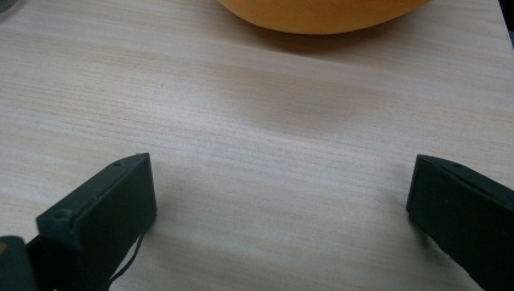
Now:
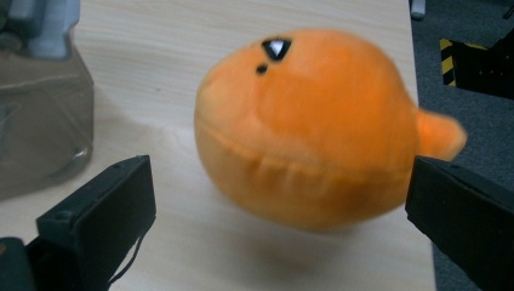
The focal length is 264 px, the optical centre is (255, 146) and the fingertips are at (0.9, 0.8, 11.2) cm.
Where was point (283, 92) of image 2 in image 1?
out of view
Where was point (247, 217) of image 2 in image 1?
[242, 47]
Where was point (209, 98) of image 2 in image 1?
out of view
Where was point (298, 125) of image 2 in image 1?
out of view
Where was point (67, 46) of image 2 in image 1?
out of view
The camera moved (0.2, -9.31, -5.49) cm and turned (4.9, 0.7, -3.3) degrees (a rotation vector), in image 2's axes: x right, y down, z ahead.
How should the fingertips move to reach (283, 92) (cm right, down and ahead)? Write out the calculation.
Same point in image 1: out of view, so can't triangulate
Depth: about 12.0 cm
Right of the camera = (x - centre x) * depth / focal length = (283 - 255) * 12.0 / 264 = 1.3 cm
Down from the camera = (y - centre y) * depth / focal length = (92 - 146) * 12.0 / 264 = -2.5 cm
From the fingertips = (right, down, depth) - fingertips = (1.3, -2.5, 12.0) - (0.9, 0.8, 11.2) = (0.4, -3.3, 0.8) cm
Between the fingers? no
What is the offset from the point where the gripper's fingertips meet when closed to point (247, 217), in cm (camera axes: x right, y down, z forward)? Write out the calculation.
Same point in image 1: (242, 47)
Lens distortion: small
With the camera's turn undone = (242, 47) rotated by (-4.9, -0.7, 3.3) degrees = (244, 71)
Shift in y = 71 - 217 = -146 px
Pixels from centre = 71 - 146 = -75 px
Depth = (focal length * move down - pixels from centre * move ahead) / shift = (264 * (-9.31) - (-75) * (-5.49)) / (-146) = (-2457.84 - 411.75) / (-146) = -2869.59 / (-146) = 19.7 cm
Right of the camera = (x - centre x) * depth / focal length = (247 - 255) * 19.7 / 264 = -0.6 cm
Down from the camera = (y - centre y) * depth / focal length = (217 - 146) * 19.7 / 264 = 5.3 cm
From the fingertips = (right, down, depth) - fingertips = (-0.6, 5.3, 19.7) - (0.9, 0.8, 11.2) = (-1.5, 4.5, 8.5) cm
Between the fingers? no
